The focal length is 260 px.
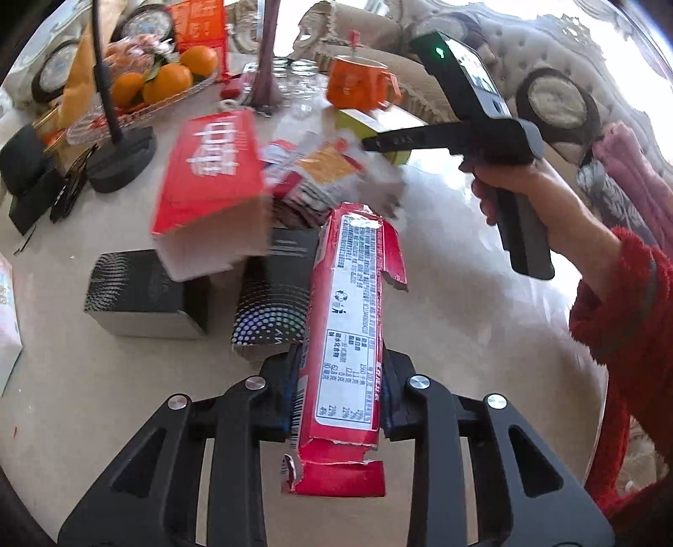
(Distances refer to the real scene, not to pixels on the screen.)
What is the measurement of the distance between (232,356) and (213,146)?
11.3 centimetres

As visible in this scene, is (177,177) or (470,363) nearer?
(177,177)

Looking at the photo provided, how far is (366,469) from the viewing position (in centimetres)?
6.0

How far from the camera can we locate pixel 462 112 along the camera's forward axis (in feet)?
0.459

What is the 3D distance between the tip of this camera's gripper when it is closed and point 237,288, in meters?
0.074

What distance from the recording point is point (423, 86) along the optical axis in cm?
66.9

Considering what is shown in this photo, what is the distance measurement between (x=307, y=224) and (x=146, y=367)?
0.136 meters

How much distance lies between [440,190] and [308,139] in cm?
15.9

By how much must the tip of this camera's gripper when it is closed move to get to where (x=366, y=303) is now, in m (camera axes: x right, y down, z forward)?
(0.011, -0.024, -0.035)

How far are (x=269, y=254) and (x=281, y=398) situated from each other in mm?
80

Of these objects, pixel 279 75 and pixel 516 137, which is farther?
pixel 279 75

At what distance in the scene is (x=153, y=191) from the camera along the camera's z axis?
196mm

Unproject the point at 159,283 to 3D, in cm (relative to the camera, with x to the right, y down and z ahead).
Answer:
(-9.0, 0.5, 11.0)

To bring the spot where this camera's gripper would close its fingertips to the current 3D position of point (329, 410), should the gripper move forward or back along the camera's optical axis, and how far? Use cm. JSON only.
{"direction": "back", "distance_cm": 6.2}

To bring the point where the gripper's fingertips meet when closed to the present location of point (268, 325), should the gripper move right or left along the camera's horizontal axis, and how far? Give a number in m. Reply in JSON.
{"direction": "left", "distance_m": 0.031}

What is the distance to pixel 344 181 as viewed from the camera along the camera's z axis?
0.508ft

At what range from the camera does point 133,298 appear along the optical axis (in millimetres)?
103

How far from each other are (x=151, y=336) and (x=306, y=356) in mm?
114

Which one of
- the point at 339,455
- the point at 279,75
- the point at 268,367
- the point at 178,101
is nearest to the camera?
the point at 339,455

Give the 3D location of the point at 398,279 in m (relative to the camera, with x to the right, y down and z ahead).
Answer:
(0.028, 0.002, 0.113)

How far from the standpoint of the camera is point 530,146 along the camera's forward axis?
110 millimetres

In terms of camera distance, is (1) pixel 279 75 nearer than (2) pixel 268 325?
No

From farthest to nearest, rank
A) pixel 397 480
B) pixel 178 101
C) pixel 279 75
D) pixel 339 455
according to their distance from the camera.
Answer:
pixel 279 75
pixel 178 101
pixel 397 480
pixel 339 455

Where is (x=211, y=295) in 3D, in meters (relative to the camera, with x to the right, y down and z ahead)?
(-0.080, 0.014, 0.153)

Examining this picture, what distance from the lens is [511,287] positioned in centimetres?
19.8

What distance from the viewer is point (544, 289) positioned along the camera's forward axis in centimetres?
20.6

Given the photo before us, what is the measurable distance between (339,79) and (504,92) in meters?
1.142
